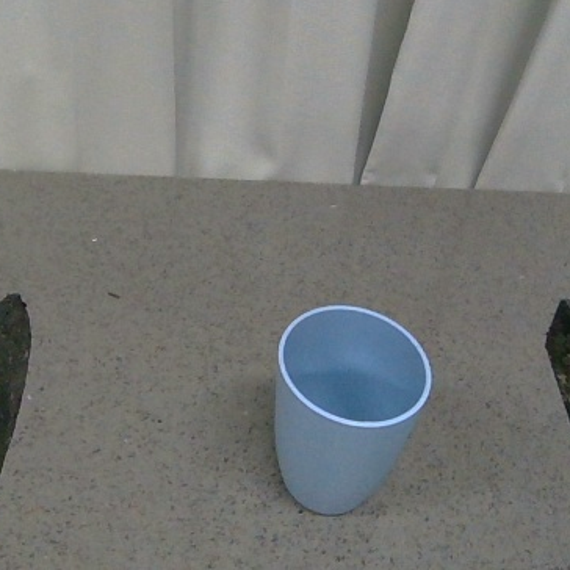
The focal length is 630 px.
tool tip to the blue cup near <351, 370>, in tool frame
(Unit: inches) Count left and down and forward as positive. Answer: -3, +8, +8
